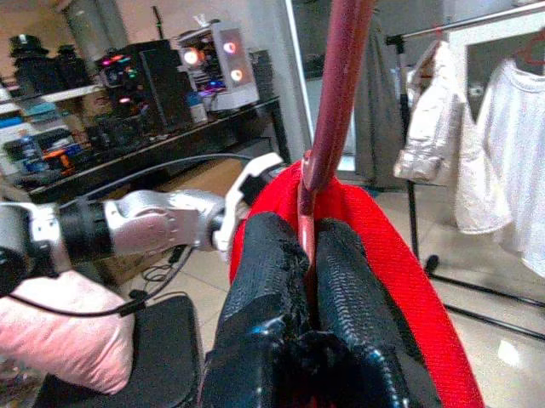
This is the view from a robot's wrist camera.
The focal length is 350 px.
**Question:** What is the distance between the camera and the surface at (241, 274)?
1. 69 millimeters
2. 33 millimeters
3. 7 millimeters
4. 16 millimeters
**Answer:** 1.

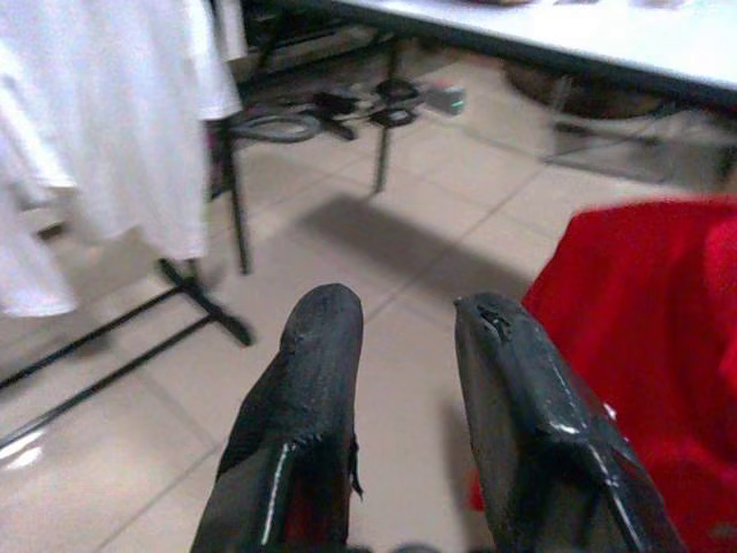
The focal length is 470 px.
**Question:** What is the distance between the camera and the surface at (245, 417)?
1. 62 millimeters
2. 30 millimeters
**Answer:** 1.

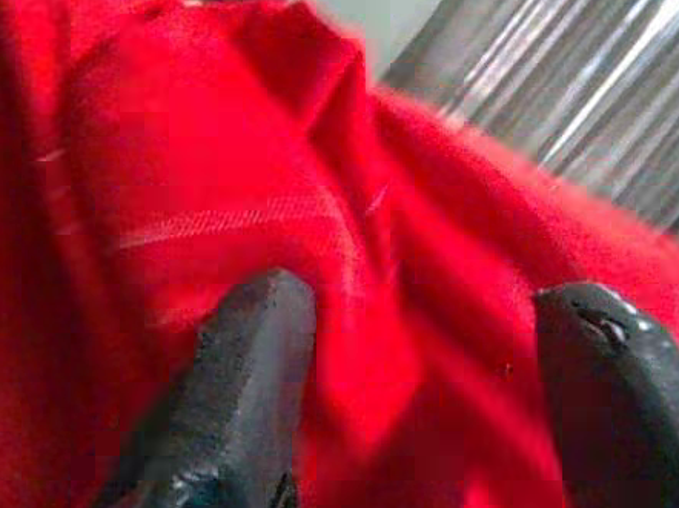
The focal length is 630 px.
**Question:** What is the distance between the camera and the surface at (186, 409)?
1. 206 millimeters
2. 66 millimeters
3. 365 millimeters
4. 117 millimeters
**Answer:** 2.

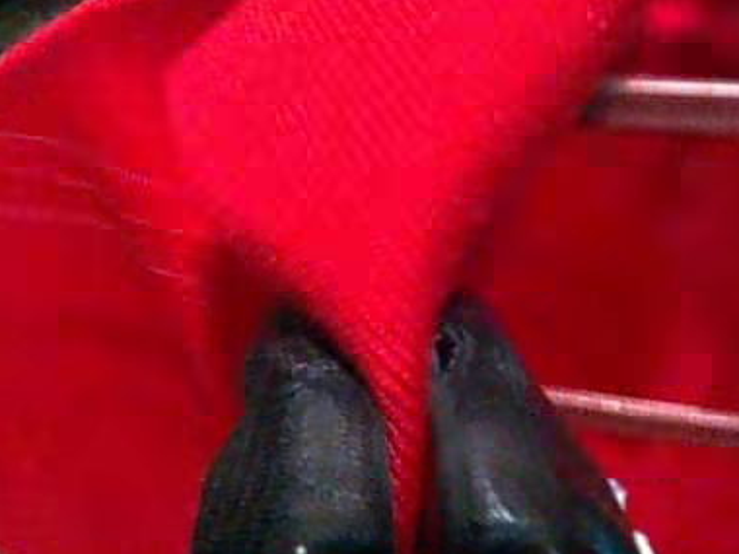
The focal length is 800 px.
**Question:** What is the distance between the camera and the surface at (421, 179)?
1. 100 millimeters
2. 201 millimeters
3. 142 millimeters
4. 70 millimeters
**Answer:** 4.

